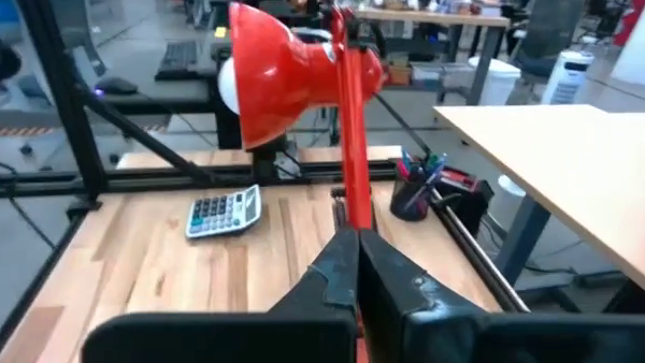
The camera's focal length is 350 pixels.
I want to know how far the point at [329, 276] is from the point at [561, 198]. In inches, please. 38.4 in.
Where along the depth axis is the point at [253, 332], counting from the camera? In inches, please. 1.3 in.
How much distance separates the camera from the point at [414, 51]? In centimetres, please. 344.3 cm.
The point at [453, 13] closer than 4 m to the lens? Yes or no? Yes.
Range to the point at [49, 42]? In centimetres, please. 59.8 cm.
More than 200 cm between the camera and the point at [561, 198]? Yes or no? No.
